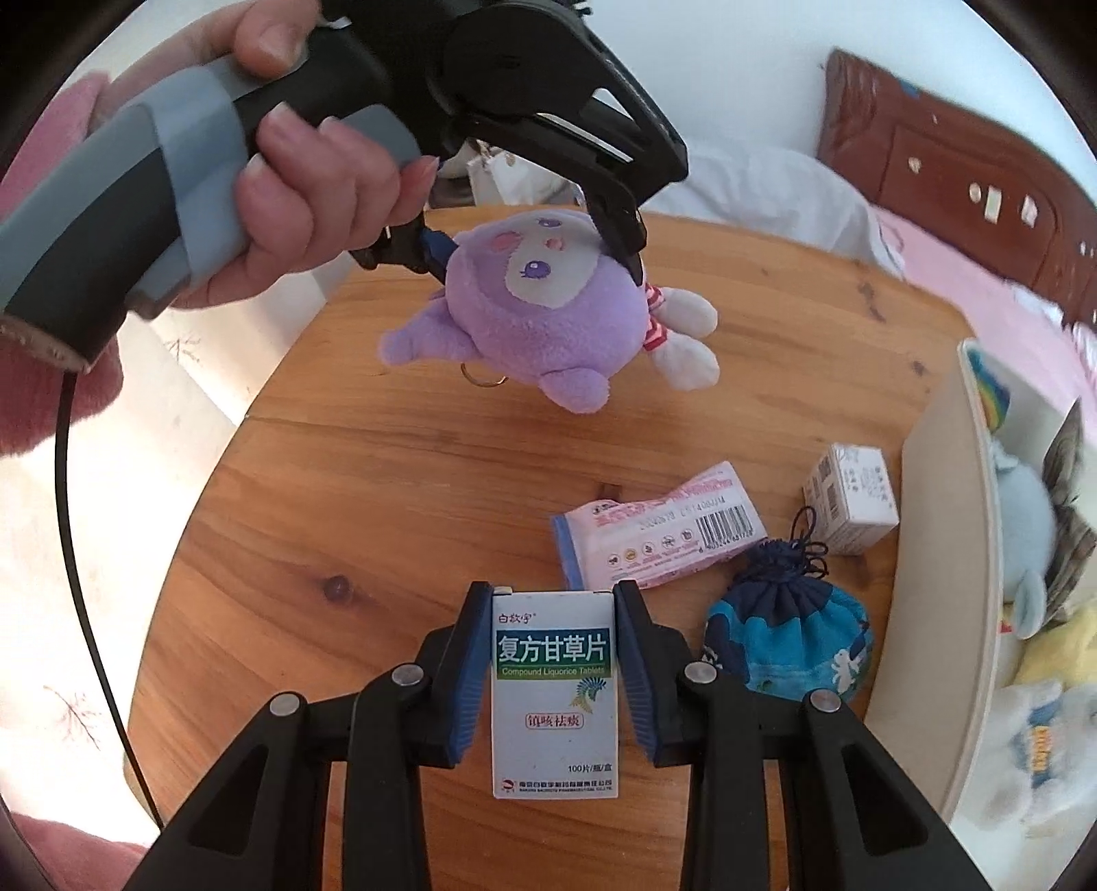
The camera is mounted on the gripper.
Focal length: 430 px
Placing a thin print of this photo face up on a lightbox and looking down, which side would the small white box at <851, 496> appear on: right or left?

right

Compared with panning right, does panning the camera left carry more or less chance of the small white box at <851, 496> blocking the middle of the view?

less

